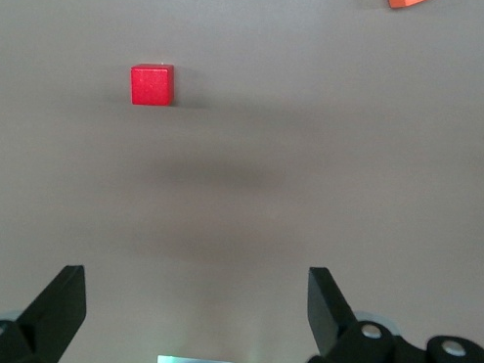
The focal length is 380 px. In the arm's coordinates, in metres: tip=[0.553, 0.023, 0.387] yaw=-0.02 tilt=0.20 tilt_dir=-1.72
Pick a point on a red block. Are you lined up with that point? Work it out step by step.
Red block: pixel (151, 79)
Spot straight below the gripper: (221, 96)
Error right in the picture ≈ -0.090 m
Error up in the picture ≈ 0.033 m
Picture right, in the arm's axes = (cos(yaw), sin(yaw)) = (cos(-0.02), sin(-0.02)) = (1.000, -0.020)
Picture up, in the arm's axes = (-sin(yaw), cos(yaw)) = (0.020, 1.000)
Move = error right × picture right + error up × picture up = -0.090 × (1.000, -0.020) + 0.033 × (0.020, 1.000) = (-0.089, 0.035) m
Target = tip + move = (0.553, 0.023) + (-0.089, 0.035) = (0.464, 0.058) m
Length of the move = √((-0.089)² + 0.035²) = 0.096 m
Lined up (within 0.02 m)? 0.096 ≥ 0.02, so no
